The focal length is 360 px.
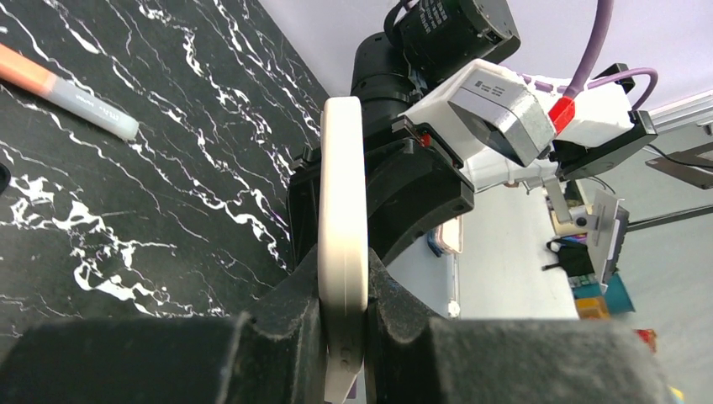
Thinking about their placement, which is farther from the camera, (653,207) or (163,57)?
(653,207)

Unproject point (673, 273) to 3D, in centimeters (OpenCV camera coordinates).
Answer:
(198.9, 42.1, 220.9)

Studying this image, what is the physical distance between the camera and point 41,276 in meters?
0.266

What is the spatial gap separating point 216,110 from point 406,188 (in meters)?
0.323

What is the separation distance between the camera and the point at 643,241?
2.421 metres

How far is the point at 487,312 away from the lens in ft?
8.117

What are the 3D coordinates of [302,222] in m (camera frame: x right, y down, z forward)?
(-0.032, 0.012, 0.247)

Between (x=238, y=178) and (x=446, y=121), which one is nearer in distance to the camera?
(x=446, y=121)

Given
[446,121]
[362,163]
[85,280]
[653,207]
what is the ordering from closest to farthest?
1. [362,163]
2. [446,121]
3. [85,280]
4. [653,207]

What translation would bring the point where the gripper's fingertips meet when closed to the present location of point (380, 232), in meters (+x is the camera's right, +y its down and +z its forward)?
(0.023, 0.001, 0.101)

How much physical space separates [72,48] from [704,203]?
3423 millimetres

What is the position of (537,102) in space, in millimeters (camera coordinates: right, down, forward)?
(90, -50, 174)

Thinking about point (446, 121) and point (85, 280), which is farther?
point (85, 280)

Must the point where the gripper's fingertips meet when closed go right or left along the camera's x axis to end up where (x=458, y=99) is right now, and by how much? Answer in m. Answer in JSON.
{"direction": "right", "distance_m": 0.060}

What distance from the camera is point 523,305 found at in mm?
2394

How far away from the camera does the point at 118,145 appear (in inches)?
13.56

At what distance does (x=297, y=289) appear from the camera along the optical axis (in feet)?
0.303

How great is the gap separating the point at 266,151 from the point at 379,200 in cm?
33.9

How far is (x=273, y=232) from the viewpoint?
48.2 cm

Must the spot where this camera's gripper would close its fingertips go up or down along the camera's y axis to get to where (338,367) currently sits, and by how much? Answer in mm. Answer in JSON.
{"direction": "down", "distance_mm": 26}

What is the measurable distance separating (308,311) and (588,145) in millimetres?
454

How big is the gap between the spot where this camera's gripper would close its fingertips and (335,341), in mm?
62

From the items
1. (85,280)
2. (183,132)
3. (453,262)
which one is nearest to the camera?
(85,280)

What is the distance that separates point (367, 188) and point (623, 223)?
27.35 inches

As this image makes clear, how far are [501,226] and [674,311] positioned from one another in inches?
44.08

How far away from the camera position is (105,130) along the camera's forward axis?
33.6 centimetres

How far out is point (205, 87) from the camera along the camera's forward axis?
0.459 metres
